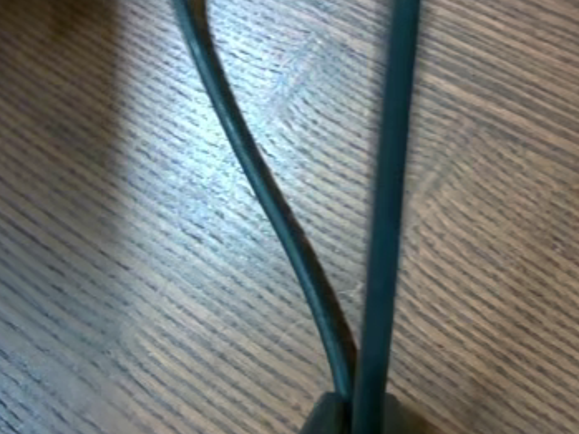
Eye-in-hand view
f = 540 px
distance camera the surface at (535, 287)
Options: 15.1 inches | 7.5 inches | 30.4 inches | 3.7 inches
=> 3.7 inches
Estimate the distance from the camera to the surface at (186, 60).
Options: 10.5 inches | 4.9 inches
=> 4.9 inches
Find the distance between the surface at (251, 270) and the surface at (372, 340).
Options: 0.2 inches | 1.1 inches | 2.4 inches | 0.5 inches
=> 1.1 inches
